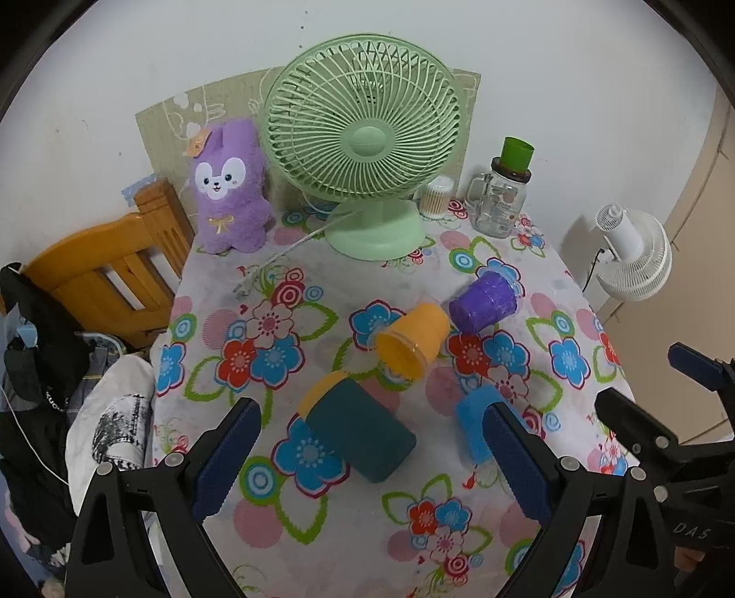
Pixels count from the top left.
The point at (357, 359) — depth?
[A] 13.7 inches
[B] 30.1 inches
A
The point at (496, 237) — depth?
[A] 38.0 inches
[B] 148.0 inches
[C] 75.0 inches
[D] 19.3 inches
D
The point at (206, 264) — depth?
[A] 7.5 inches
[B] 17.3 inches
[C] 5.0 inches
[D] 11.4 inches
B
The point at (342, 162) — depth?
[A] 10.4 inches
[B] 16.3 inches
A
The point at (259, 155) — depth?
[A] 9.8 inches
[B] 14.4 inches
B
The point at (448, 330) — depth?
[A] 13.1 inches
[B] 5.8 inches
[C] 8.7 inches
A
